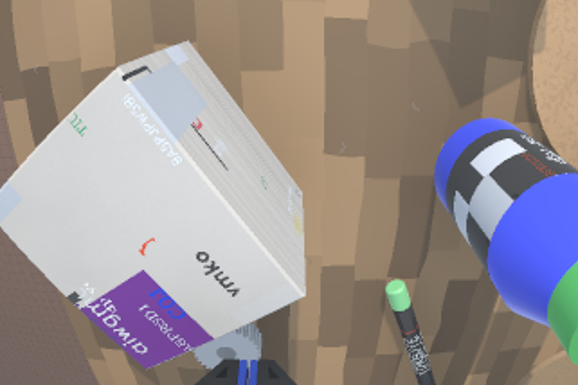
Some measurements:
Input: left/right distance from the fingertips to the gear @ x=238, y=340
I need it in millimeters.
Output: left 10 mm
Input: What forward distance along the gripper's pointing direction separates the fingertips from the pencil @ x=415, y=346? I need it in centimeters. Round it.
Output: 6 cm
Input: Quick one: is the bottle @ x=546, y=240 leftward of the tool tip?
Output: nope
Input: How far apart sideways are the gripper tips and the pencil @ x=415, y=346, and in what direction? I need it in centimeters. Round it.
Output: right 8 cm
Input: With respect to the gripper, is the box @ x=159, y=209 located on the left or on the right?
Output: left
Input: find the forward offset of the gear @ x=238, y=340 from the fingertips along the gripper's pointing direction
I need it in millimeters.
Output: 55 mm
